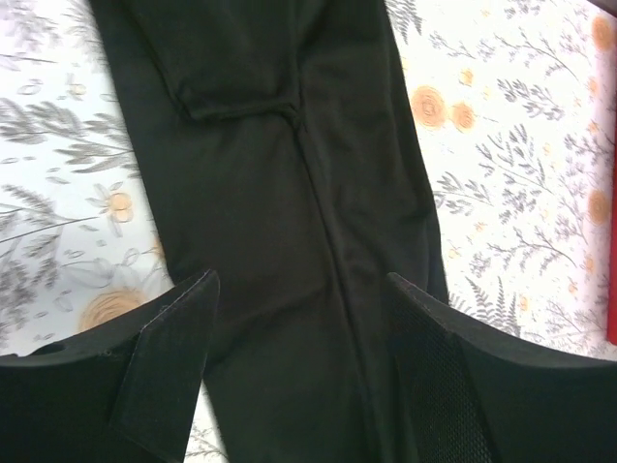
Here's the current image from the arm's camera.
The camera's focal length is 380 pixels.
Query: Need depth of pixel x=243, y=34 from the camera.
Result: 25 cm
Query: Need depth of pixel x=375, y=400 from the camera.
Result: 29 cm
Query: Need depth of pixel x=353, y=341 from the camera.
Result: 29 cm
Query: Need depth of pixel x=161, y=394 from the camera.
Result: 9 cm
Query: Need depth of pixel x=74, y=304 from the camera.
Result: 21 cm
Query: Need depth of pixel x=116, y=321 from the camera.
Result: 9 cm
